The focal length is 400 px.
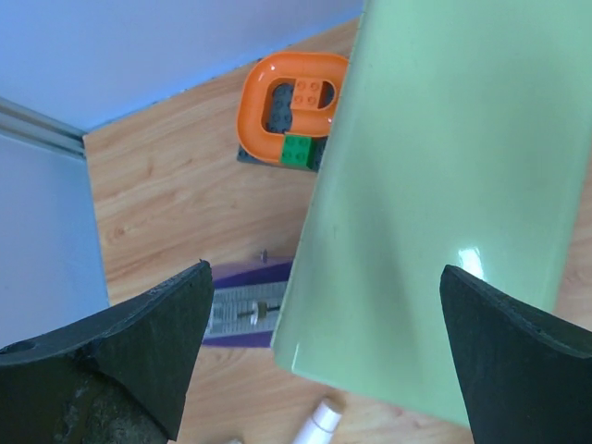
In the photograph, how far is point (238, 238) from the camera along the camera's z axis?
0.480 metres

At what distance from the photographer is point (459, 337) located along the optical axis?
12.6 cm

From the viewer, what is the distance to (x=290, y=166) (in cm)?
45.6

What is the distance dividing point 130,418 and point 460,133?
208 mm

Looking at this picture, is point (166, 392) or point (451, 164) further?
point (451, 164)

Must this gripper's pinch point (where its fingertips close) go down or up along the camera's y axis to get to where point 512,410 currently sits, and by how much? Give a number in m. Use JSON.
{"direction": "down", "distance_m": 0.025}

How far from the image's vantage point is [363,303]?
0.227 meters

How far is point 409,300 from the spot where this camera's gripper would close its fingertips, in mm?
93

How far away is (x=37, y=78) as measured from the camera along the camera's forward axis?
0.478 metres

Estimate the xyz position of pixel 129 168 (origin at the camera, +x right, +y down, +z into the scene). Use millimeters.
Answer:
(-220, -70, 549)

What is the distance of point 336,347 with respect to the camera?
0.229 meters

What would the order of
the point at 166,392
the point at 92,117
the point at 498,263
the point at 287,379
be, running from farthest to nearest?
the point at 92,117, the point at 287,379, the point at 498,263, the point at 166,392

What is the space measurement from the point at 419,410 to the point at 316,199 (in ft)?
0.438

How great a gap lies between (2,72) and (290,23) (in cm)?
31.9

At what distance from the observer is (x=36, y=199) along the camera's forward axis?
0.524m

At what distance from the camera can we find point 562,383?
0.227 ft

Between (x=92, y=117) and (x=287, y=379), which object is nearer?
(x=287, y=379)

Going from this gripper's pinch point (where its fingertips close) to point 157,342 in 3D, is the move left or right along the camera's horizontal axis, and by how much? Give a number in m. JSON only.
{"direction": "left", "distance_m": 0.046}

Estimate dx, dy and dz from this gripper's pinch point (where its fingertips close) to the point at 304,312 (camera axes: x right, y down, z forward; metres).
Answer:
(-0.006, 0.034, 0.086)

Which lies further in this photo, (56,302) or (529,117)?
(56,302)

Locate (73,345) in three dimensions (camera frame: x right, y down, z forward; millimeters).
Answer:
(-41, 23, 78)

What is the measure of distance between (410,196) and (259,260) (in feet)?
0.883

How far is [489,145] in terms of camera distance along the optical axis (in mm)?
218

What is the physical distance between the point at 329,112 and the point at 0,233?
0.390m

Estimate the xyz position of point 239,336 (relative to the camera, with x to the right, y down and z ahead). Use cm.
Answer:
(-4.2, 8.6, 30.3)

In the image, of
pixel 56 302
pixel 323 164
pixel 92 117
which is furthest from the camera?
pixel 92 117

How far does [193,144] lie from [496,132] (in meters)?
0.388
